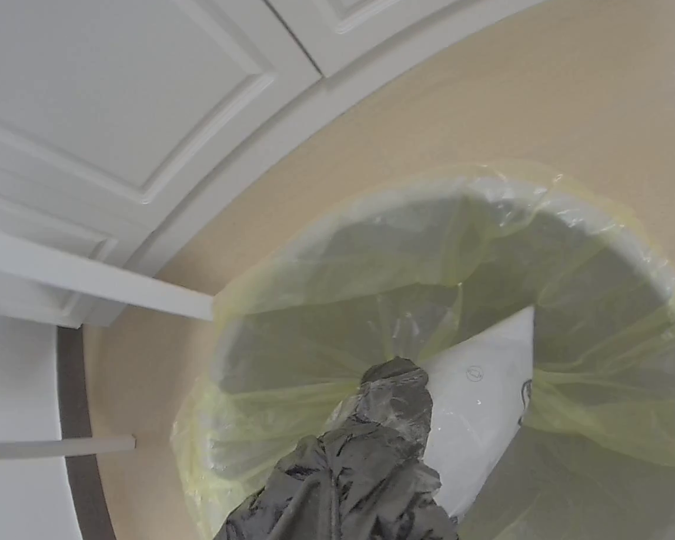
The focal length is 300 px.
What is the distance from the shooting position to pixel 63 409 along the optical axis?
1.993 ft

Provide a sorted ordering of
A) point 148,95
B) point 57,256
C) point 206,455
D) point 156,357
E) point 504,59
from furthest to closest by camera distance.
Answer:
point 156,357 → point 504,59 → point 148,95 → point 57,256 → point 206,455

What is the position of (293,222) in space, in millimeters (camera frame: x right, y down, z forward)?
(-70, -77, 488)

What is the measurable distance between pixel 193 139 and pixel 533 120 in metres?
0.484

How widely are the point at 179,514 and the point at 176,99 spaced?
0.712 metres

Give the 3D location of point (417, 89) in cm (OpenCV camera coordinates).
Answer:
(12.6, -29.2, 45.2)

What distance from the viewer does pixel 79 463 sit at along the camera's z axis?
0.561 meters

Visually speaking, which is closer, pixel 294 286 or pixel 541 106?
pixel 294 286

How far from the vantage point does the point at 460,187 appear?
11.6 centimetres

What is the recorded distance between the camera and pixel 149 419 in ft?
1.757

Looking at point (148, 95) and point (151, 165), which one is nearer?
point (148, 95)

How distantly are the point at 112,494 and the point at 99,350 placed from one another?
0.413 meters

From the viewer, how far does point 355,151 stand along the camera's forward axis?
1.544 feet

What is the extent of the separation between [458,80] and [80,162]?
57.8 cm

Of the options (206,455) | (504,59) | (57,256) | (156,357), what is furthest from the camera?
(156,357)

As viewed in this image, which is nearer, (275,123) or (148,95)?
(148,95)

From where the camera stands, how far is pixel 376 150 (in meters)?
0.451

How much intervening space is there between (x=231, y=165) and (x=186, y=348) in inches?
13.61

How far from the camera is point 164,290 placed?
0.257 meters

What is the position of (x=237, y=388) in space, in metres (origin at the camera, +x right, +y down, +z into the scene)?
(-0.052, 0.060, 0.145)

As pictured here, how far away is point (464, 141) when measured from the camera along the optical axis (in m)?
0.387

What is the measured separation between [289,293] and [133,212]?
19.52 inches

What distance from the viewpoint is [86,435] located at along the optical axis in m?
0.618
